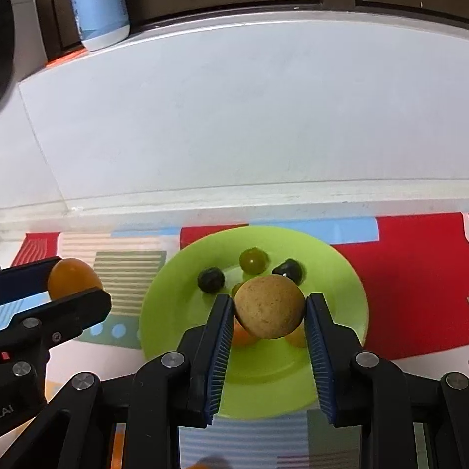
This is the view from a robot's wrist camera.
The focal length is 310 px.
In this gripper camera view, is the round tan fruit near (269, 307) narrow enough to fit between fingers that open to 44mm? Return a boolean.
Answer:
true
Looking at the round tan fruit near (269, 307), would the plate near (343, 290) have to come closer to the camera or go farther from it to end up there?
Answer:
closer
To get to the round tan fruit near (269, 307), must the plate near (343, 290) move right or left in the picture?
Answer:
left
